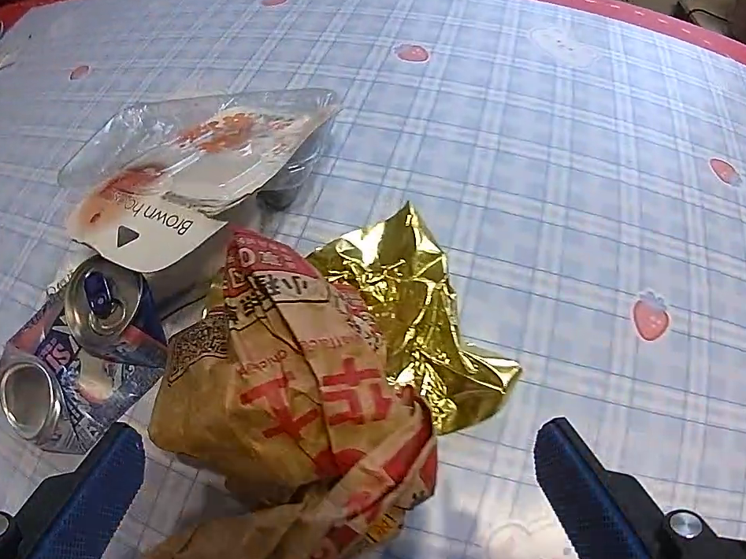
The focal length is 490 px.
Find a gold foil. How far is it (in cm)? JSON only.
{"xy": [397, 264], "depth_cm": 24.6}
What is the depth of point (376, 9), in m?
0.406
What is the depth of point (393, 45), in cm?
37.3
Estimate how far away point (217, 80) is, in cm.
38.3
